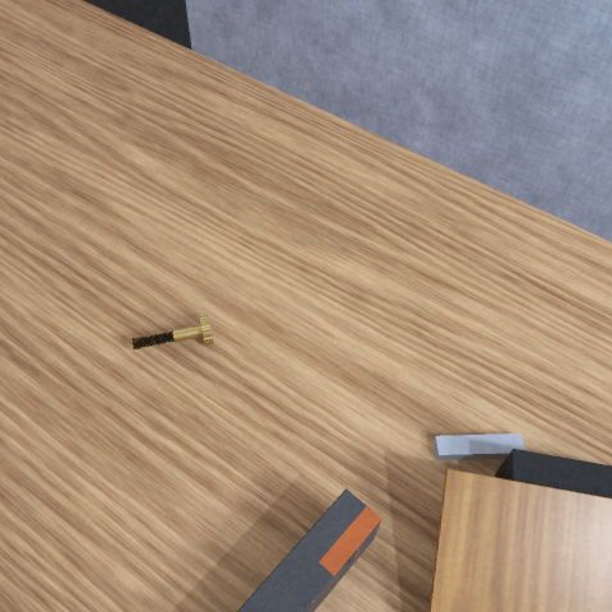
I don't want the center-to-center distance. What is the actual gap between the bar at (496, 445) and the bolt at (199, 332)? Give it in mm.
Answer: 178
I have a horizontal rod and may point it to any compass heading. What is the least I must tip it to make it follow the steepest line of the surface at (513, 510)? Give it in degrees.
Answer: 22
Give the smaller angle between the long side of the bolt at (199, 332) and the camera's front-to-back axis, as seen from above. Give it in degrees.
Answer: 73
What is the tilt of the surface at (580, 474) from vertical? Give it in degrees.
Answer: 90
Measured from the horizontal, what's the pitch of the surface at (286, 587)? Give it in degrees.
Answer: 0
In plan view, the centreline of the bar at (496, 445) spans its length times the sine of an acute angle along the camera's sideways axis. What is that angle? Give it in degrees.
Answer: 85
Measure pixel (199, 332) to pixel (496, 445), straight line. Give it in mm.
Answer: 231
